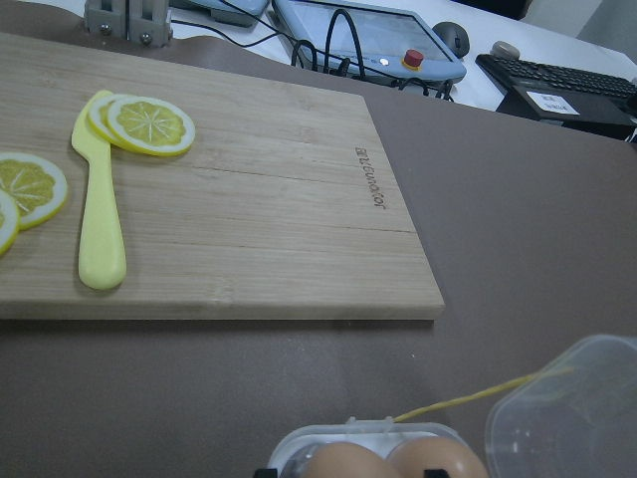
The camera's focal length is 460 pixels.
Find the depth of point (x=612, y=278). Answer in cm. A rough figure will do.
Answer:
40 centimeters
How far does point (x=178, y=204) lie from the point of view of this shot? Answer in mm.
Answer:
288 millimeters
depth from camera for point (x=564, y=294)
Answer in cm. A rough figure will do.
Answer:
37 centimeters
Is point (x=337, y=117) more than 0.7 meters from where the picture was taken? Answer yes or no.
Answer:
no
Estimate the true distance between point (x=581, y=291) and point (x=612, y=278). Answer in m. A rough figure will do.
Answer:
0.05 meters
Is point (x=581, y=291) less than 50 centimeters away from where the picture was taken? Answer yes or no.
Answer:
yes
